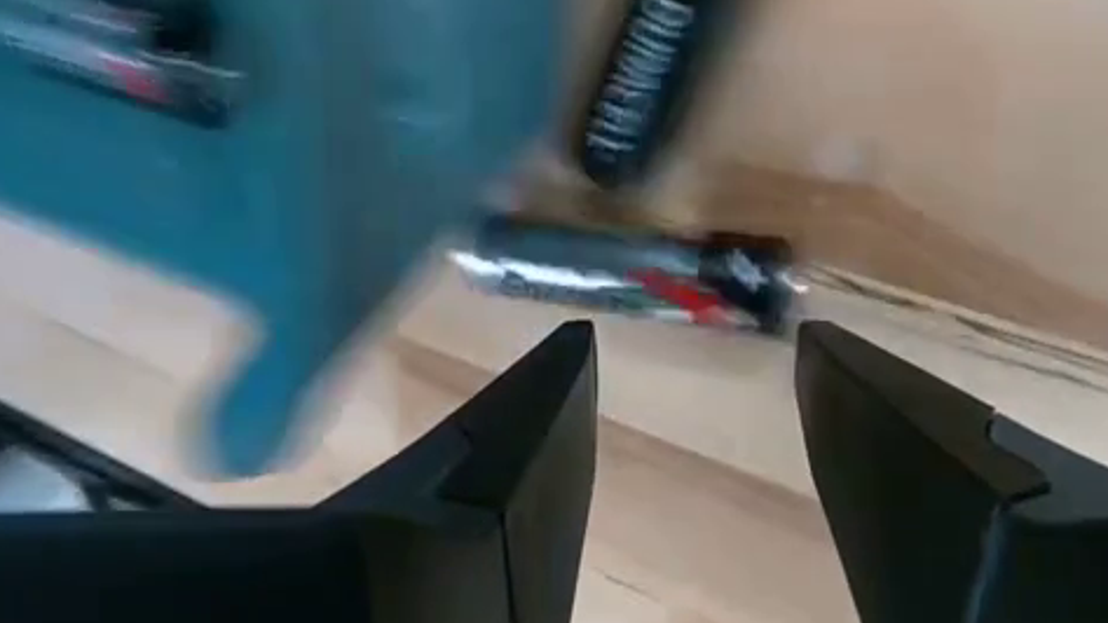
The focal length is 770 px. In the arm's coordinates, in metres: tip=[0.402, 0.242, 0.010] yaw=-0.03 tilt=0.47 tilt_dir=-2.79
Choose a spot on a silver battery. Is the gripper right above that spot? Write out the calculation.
Silver battery: at (628, 275)
Going straight down, the gripper lands at: (716, 330)
Error right in the picture ≈ -0.014 m
Error up in the picture ≈ 0.007 m
Picture right, in the arm's axes = (cos(yaw), sin(yaw)) = (cos(-0.03), sin(-0.03)) = (1.000, -0.030)
Picture up, in the arm's axes = (-sin(yaw), cos(yaw)) = (0.030, 1.000)
Move = error right × picture right + error up × picture up = -0.014 × (1.000, -0.030) + 0.007 × (0.030, 1.000) = (-0.014, 0.007) m
Goal = tip + move = (0.402, 0.242) + (-0.014, 0.007) = (0.388, 0.249) m
Distance to move = √((-0.014)² + 0.007²) = 0.016 m
Lined up (within 0.02 m)? 0.016 < 0.02, so yes
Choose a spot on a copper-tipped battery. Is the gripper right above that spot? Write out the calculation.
Copper-tipped battery: at (682, 5)
Going straight down, the gripper lands at: (716, 330)
Error right in the picture ≈ -0.009 m
Error up in the picture ≈ 0.047 m
Picture right, in the arm's axes = (cos(yaw), sin(yaw)) = (cos(-0.03), sin(-0.03)) = (1.000, -0.030)
Picture up, in the arm's axes = (-sin(yaw), cos(yaw)) = (0.030, 1.000)
Move = error right × picture right + error up × picture up = -0.009 × (1.000, -0.030) + 0.047 × (0.030, 1.000) = (-0.008, 0.047) m
Goal = tip + move = (0.402, 0.242) + (-0.008, 0.047) = (0.394, 0.289) m
Distance to move = √((-0.008)² + 0.047²) = 0.048 m
Lined up (within 0.02 m)? 0.048 ≥ 0.02, so no
